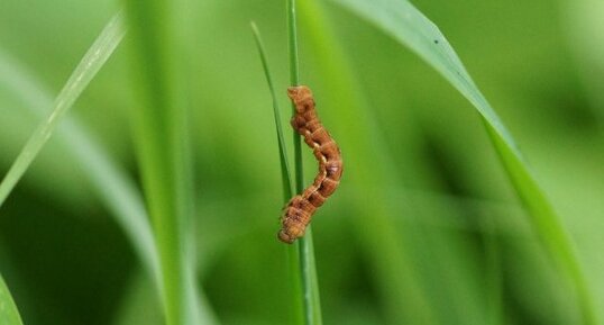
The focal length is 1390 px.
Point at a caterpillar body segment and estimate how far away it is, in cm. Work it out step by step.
Pixel: (326, 166)
Endpoints: (303, 235), (310, 90)
Size in pixels = √((310 - 303)² + (235 - 90)²) = 145 px
Actual size ≈ 2.0 cm
Depth = focal length · actual size / size in pixels = 1390 · 2.0 / 145 = 19.2 cm
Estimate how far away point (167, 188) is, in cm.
14.4
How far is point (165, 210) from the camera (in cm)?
14.6
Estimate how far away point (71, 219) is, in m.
0.252
